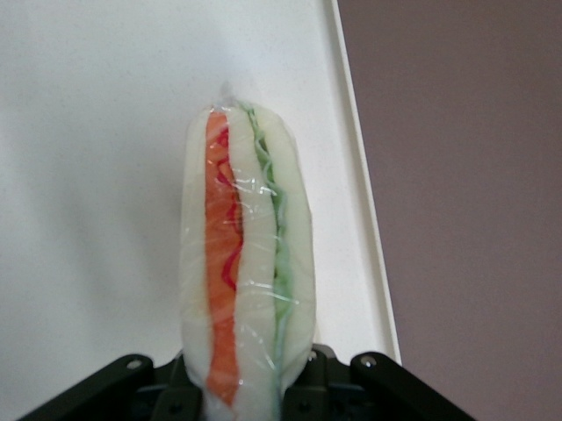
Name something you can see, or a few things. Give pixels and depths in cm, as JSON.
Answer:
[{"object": "sandwich", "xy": [247, 264], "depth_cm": 10.4}]

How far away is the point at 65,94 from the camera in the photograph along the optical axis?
18.1cm

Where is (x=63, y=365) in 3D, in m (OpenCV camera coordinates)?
(-0.124, 0.087, 0.188)

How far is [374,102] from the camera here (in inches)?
8.25

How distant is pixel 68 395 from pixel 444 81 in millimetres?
244

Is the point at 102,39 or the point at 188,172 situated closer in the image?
the point at 188,172

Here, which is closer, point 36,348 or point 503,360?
point 36,348

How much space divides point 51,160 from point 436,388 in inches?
10.93

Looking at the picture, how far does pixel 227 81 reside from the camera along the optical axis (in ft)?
0.637

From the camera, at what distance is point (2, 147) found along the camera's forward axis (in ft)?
0.584

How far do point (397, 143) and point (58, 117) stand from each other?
0.196 m

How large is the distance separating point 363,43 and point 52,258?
0.219 m

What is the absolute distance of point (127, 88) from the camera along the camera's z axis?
0.611 ft

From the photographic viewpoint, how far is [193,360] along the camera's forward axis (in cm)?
9.6

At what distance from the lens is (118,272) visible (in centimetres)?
19.0

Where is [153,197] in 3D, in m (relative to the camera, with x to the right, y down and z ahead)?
(-0.075, -0.008, 0.191)

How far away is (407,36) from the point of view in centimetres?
21.1

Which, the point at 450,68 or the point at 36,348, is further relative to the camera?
the point at 450,68
